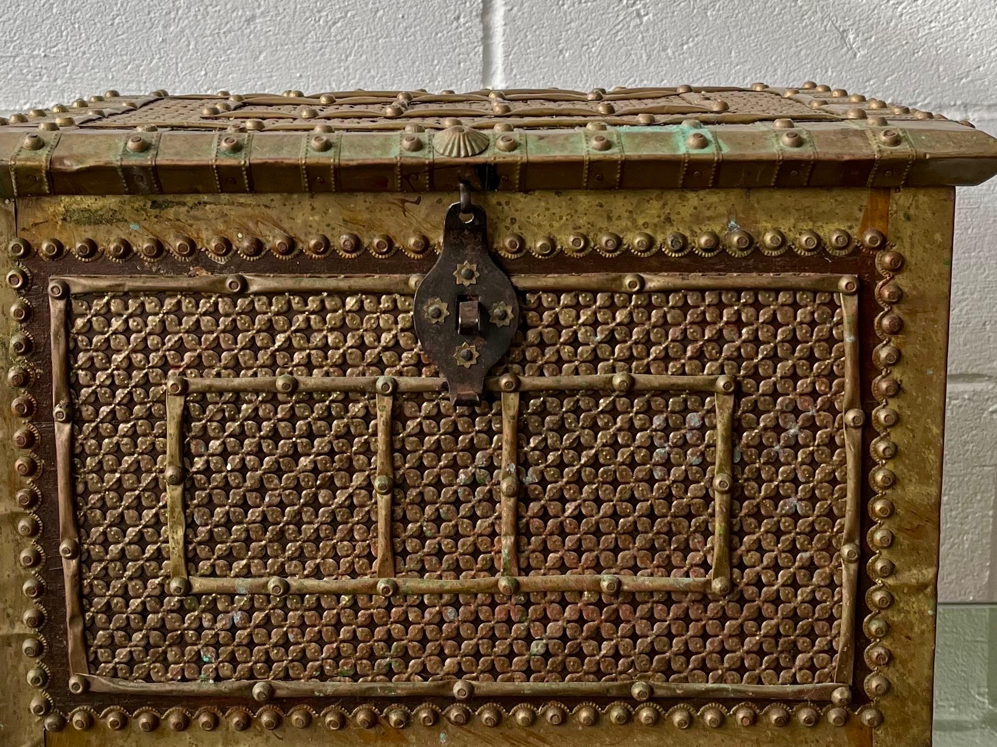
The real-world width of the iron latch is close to 5.2 cm.
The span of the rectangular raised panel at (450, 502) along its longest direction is 39.8 cm.
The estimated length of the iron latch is 10.4 cm.
